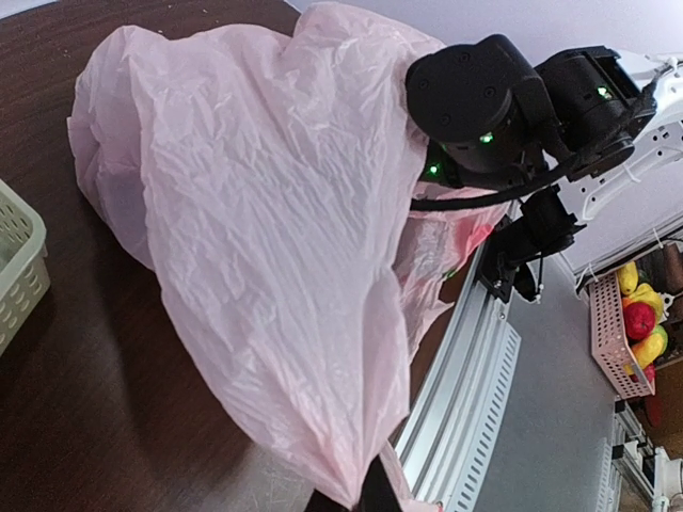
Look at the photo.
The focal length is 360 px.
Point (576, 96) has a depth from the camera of 18.0 cm.
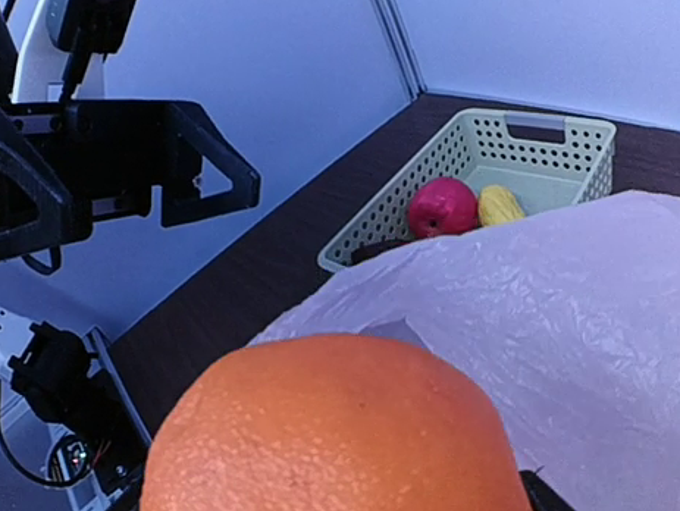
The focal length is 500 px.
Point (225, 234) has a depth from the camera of 78.9 cm.
